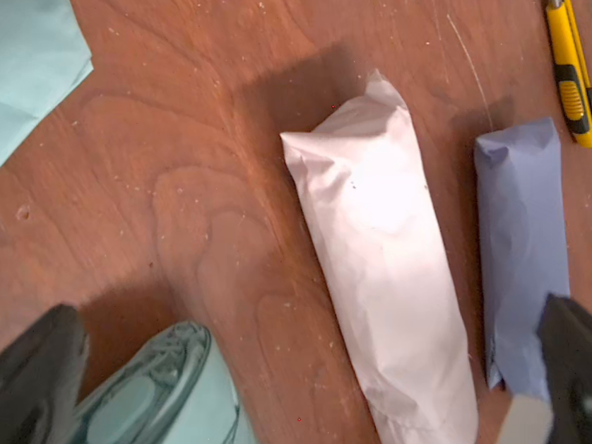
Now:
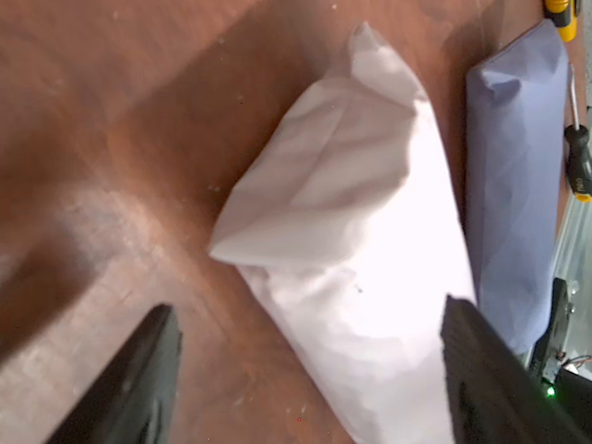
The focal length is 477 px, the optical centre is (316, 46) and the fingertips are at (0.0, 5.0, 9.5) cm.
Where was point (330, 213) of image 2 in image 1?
[341, 137]
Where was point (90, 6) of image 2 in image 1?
[233, 53]
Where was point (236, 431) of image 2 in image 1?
[284, 326]
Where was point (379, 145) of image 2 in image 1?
[373, 120]
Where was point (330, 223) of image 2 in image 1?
[339, 139]
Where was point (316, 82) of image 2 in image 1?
[346, 101]
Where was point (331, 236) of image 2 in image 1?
[339, 144]
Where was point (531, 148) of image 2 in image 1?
[525, 204]
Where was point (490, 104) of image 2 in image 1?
[488, 167]
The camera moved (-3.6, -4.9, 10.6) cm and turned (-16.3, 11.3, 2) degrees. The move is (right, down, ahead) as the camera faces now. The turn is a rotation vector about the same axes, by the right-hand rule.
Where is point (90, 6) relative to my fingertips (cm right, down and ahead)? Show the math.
Match in image 1: (233, 53)
Lens distortion: small
With the camera's turn undone = (233, 53) rotated by (16.3, -11.3, -2) degrees = (123, -85)
Shift in y = -85 - 6 = -91 px
Pixels from centre = -85 - 46 = -131 px
Depth = (focal length * move down - pixels from centre * move ahead) / shift = (477 * (-4.9) - (-131) * 10.6) / (-91) = (-2337.3 - (-1388.6)) / (-91) = -948.7 / (-91) = 10.4 cm
Right of the camera = (x - centre x) * depth / focal length = (90 - 316) * 10.4 / 477 = -4.9 cm
Down from the camera = (y - centre y) * depth / focal length = (6 - 46) * 10.4 / 477 = -0.9 cm
From the fingertips = (right, down, depth) - fingertips = (-4.9, -0.9, 10.4) - (0.0, 5.0, 9.5) = (-4.9, -5.9, 0.9) cm
Would closing now pinch that exact spot? no
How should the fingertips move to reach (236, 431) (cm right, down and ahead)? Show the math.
Match in image 1: (284, 326)
Lens distortion: small
With the camera's turn undone = (284, 326) rotated by (16.3, -11.3, -2) degrees = (203, 173)
Shift in y = 173 - 431 = -258 px
Pixels from centre = 173 - 46 = 127 px
Depth = (focal length * move down - pixels from centre * move ahead) / shift = (477 * (-4.9) - 127 * 10.6) / (-258) = (-2337.3 - 1346.2) / (-258) = -3683.5 / (-258) = 14.3 cm
Right of the camera: about -2.4 cm
Down from the camera: about 10.8 cm
From the fingertips = (right, down, depth) - fingertips = (-2.4, 10.8, 14.3) - (0.0, 5.0, 9.5) = (-2.4, 5.8, 4.8) cm
Would closing now pinch that exact spot? no
